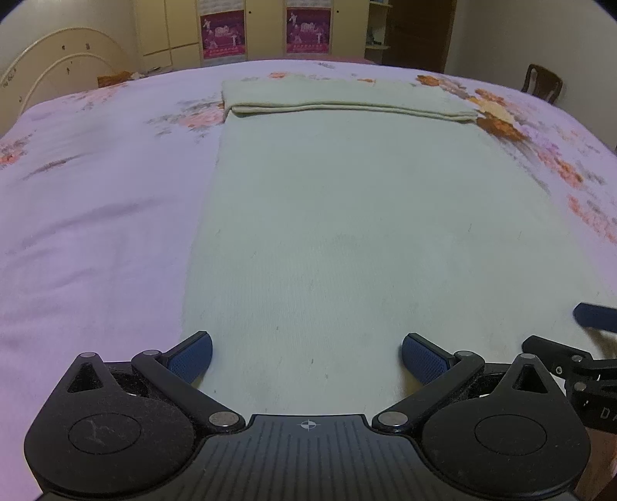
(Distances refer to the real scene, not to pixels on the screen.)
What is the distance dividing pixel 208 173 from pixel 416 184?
0.608 feet

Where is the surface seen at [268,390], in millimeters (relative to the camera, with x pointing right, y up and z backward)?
(-19, -55, -124)

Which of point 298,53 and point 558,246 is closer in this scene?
point 558,246

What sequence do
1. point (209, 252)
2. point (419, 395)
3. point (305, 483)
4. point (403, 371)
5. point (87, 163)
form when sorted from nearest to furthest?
point (305, 483)
point (419, 395)
point (403, 371)
point (209, 252)
point (87, 163)

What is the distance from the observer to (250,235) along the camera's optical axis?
0.614 feet

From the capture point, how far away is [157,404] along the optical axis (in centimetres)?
6.1

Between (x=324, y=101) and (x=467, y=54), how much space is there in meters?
3.40

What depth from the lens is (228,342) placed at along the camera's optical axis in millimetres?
140

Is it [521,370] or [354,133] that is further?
[354,133]

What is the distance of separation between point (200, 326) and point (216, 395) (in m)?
0.04

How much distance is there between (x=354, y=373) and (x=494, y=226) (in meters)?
0.17

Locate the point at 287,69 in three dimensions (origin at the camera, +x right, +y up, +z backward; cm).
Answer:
(-4.5, 41.2, -49.1)

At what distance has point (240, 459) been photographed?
4.9 cm

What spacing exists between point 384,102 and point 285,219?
27.3cm

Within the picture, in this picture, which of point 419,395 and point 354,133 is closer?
point 419,395

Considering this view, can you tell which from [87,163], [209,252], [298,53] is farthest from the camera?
[298,53]

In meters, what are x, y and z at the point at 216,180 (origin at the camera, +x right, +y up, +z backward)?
(-0.079, 0.077, -0.231)

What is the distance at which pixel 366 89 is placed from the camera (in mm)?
383

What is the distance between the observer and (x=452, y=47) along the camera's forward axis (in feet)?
7.73

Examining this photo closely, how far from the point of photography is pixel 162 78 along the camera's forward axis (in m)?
0.50

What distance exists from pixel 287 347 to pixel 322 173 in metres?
0.15

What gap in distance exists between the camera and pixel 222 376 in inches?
5.04

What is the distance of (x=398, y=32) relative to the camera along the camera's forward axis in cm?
222.9
